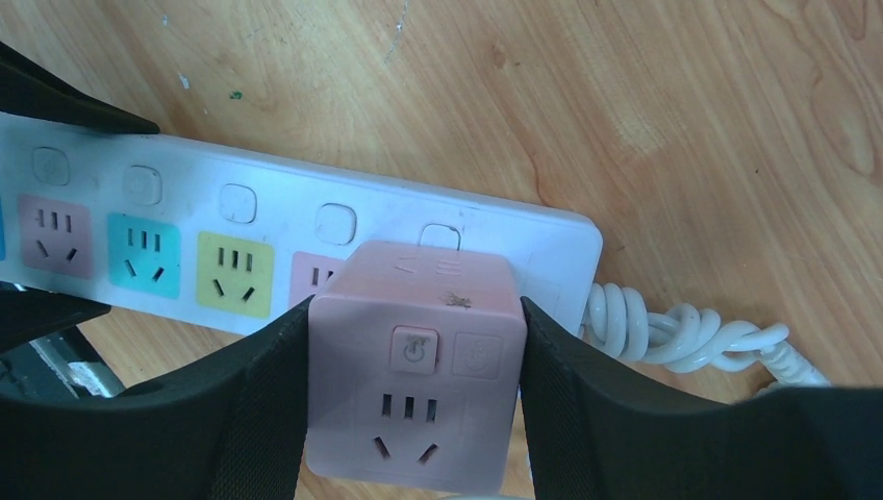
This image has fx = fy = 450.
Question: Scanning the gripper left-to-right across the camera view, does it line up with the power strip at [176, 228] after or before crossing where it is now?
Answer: before

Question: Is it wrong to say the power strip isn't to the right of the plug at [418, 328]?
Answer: no

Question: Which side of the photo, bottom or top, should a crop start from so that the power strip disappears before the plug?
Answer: top

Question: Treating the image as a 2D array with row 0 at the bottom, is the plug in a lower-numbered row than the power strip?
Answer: yes

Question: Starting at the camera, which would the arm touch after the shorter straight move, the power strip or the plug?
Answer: the plug

